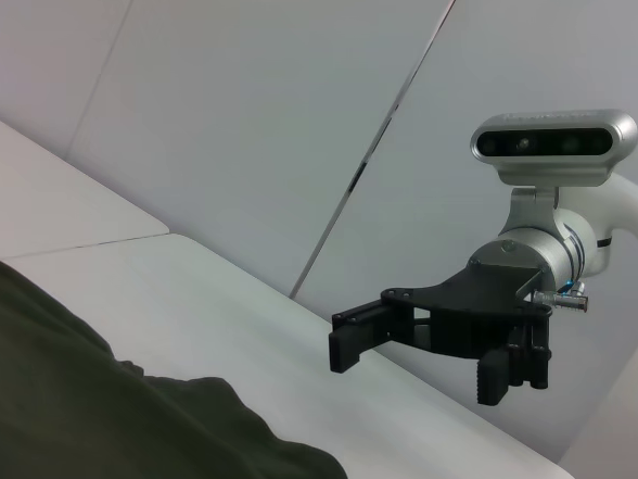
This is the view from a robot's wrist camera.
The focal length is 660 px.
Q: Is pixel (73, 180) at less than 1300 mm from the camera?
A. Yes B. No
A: A
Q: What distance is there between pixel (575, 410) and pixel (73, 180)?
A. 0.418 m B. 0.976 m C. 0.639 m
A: C
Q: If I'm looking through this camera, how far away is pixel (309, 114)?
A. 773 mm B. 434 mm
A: A
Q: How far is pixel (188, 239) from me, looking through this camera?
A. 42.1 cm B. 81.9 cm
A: B
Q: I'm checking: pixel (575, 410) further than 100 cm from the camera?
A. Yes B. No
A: B
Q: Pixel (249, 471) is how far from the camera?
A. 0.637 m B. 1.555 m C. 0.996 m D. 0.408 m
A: D
